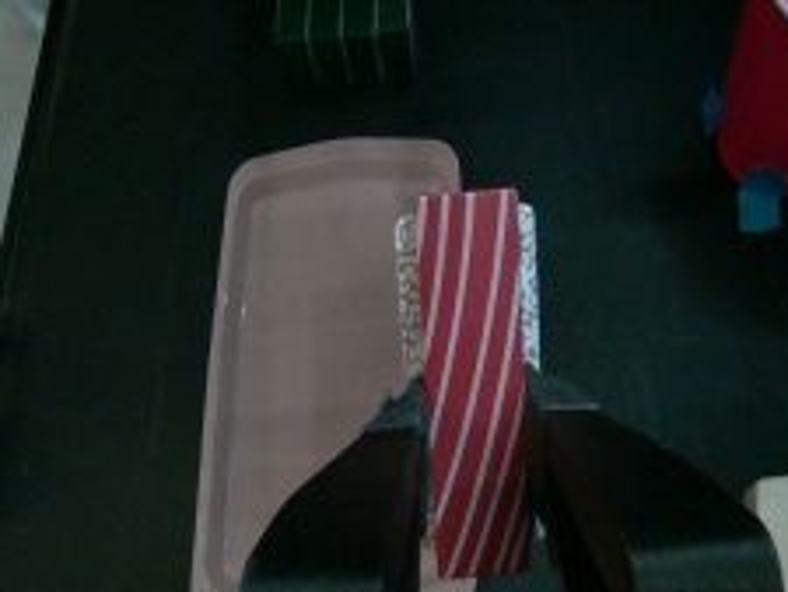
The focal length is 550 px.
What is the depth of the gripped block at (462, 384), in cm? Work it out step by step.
Real span ≈ 2.0 cm
Endpoints: (429, 386), (524, 383)
Span in pixels = √((524 − 429)² + (386 − 383)²) = 95 px
Depth = focal length × real span ÷ span in pixels = 550 × 2.0 ÷ 95 = 11.6 cm
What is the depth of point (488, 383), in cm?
11.6
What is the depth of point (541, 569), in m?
0.256
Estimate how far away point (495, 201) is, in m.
0.115
